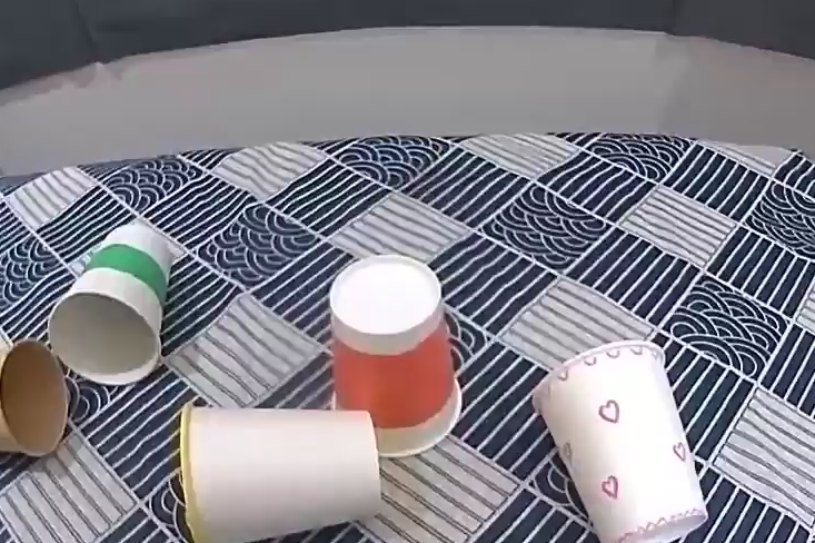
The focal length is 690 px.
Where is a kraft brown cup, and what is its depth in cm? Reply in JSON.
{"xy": [6, 401], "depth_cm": 33.7}
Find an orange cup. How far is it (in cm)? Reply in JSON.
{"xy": [388, 325], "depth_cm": 30.8}
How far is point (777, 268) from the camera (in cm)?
45.9
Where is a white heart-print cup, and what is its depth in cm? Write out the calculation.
Location: (610, 415)
Edges: (571, 474), (681, 421)
Span in pixels = √((681 - 571)² + (474 - 421)²) = 122 px
Physical span ≈ 5.8 cm
Depth = focal length × physical span / span in pixels = 690 × 5.8 / 122 = 32.8 cm
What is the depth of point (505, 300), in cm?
43.7
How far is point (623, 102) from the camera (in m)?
0.764
